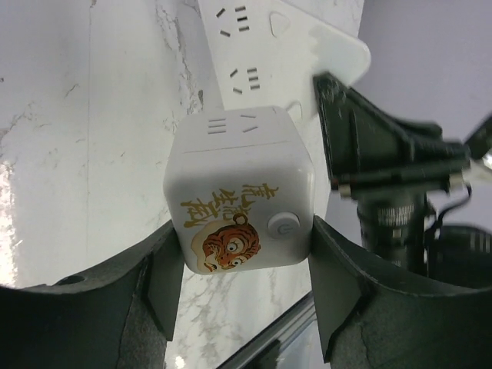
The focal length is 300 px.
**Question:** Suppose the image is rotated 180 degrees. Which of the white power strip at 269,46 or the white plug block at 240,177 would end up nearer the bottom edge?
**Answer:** The white power strip.

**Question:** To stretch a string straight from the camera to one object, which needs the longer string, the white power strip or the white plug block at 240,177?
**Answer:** The white power strip.

